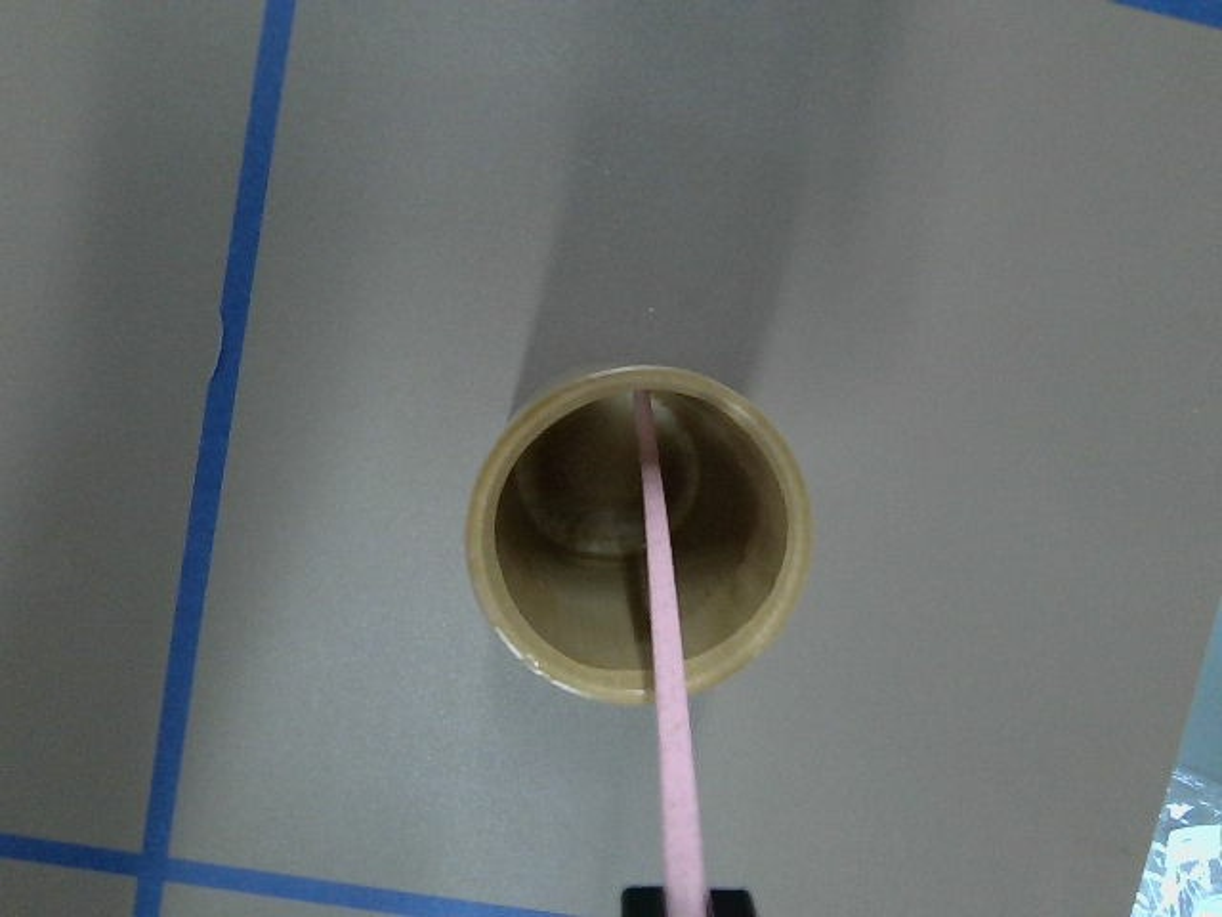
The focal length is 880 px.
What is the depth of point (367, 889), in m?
0.349
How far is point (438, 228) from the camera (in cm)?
32.1
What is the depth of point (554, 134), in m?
0.320
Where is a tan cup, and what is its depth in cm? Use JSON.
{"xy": [501, 575], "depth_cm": 21.8}
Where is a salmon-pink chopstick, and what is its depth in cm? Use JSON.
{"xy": [663, 633], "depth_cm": 19.8}
